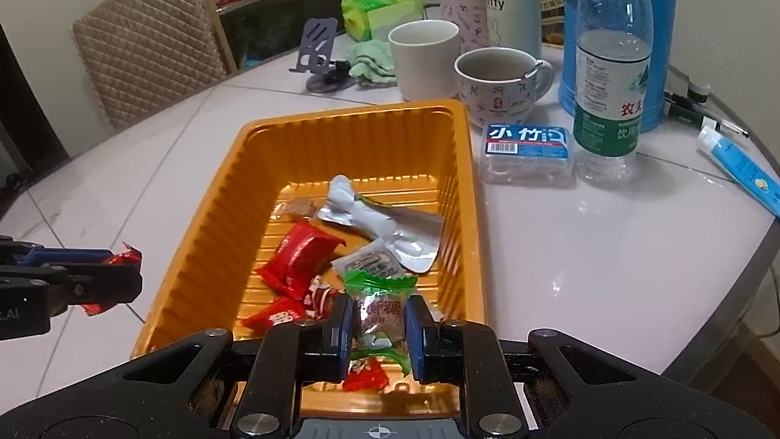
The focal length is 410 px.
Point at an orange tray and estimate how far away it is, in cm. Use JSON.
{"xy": [405, 154], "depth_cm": 38.9}
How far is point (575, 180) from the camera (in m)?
0.36
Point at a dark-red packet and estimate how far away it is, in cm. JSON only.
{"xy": [304, 251], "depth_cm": 31.0}
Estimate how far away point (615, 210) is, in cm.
32.5
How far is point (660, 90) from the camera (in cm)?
36.6
